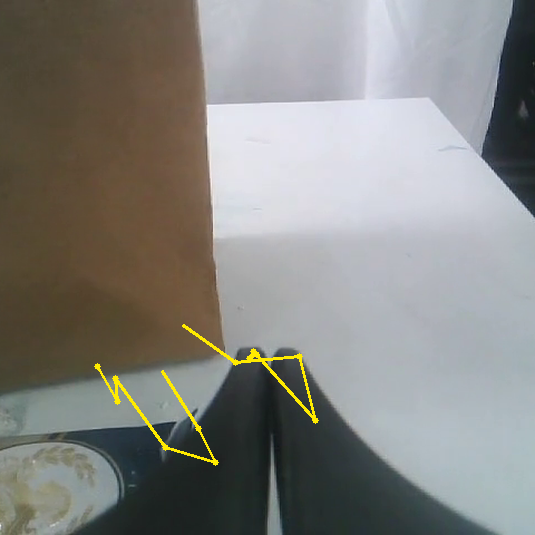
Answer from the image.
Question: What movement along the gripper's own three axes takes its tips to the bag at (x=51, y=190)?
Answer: 3.6 inches to the left, 0.3 inches up and 5.6 inches forward

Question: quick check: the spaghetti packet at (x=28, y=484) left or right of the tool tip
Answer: left

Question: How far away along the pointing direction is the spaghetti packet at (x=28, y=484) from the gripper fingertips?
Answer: 4.5 inches

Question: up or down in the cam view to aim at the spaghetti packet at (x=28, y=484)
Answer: down

